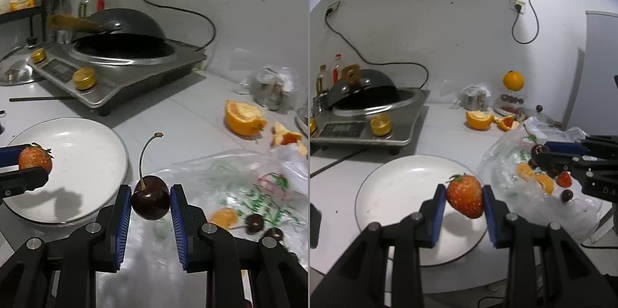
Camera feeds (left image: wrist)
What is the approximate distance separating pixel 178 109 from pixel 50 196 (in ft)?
1.00

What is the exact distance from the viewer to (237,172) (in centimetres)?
24.5

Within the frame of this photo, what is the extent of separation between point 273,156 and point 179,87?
0.34 metres

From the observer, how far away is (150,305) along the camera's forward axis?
156 mm

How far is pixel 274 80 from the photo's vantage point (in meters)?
0.42

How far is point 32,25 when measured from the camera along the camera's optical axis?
833 mm

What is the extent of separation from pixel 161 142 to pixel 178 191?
226mm

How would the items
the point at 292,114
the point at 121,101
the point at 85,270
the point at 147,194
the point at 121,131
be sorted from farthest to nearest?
the point at 292,114 → the point at 121,101 → the point at 121,131 → the point at 147,194 → the point at 85,270

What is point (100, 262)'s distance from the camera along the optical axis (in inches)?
2.66

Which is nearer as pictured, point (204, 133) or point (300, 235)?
point (300, 235)

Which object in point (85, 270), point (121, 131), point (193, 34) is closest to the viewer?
point (85, 270)

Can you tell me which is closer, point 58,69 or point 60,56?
point 58,69

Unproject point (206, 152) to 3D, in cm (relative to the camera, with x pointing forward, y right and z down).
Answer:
(33.0, 8.9, -0.2)

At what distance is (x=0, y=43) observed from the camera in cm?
77.1

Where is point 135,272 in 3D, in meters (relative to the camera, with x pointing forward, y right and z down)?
(0.180, -0.018, 0.123)

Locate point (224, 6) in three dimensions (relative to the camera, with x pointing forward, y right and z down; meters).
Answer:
(0.467, 0.225, -0.452)

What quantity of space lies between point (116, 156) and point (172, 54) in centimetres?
29.6

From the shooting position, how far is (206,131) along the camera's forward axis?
0.37 m

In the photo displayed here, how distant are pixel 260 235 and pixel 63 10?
1.17 metres

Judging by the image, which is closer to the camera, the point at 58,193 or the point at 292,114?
the point at 58,193

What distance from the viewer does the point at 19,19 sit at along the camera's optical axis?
643mm

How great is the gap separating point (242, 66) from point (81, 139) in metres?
0.54

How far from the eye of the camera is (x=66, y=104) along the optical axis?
38.6 cm
